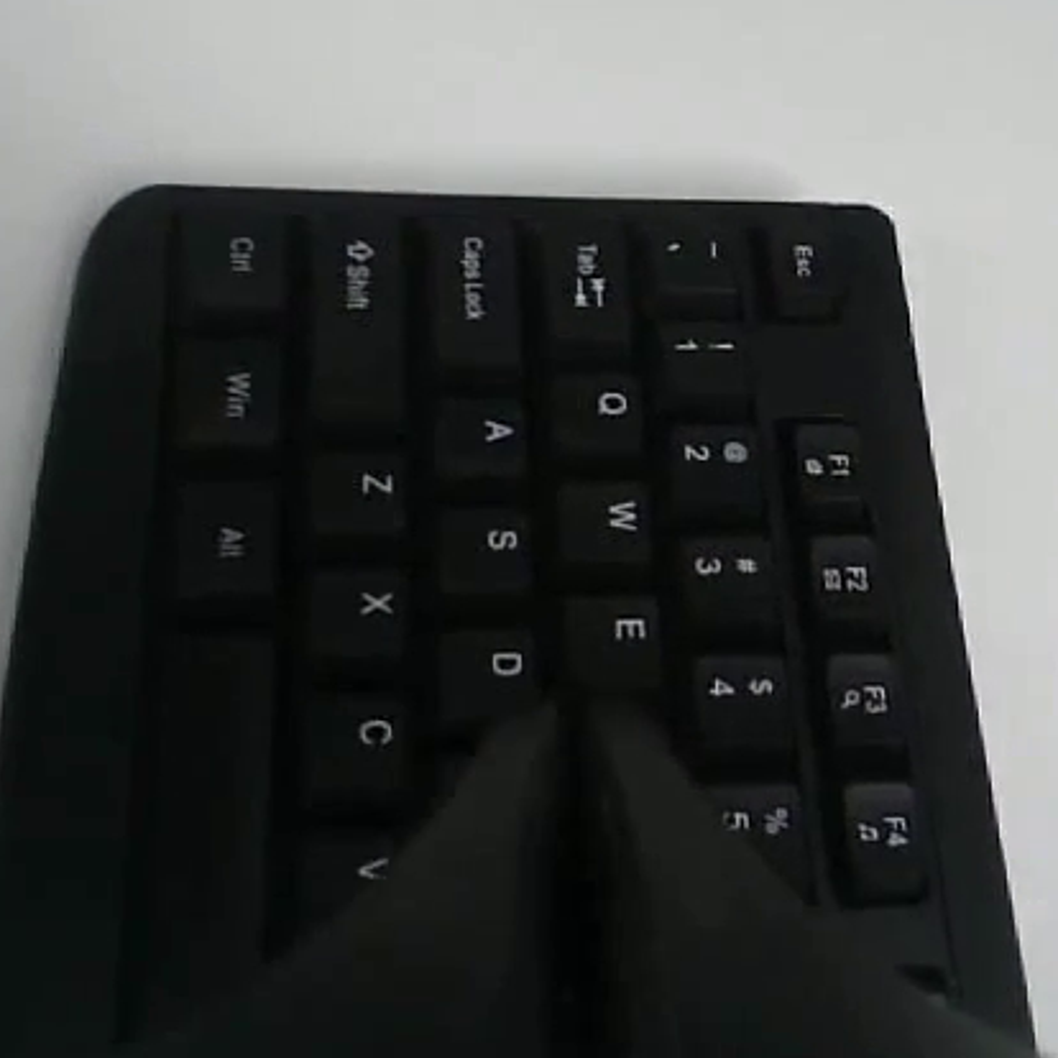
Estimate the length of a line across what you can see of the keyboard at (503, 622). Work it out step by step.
Physical span ≈ 14.4 cm
Edge pixels: (8, 683), (949, 568)
Apparent span = √((949 − 8)² + (683 − 568)²) = 948 px
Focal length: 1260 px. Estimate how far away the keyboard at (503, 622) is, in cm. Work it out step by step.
Depth = focal length × physical span ÷ apparent span = 1260 × 14.4 ÷ 948 = 19.1 cm
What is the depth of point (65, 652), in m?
0.183
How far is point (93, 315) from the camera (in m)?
0.202
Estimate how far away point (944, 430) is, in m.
0.235
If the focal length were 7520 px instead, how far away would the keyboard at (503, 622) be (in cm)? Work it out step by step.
Depth = focal length × physical span ÷ apparent span = 7520 × 14.4 ÷ 948 = 114.2 cm
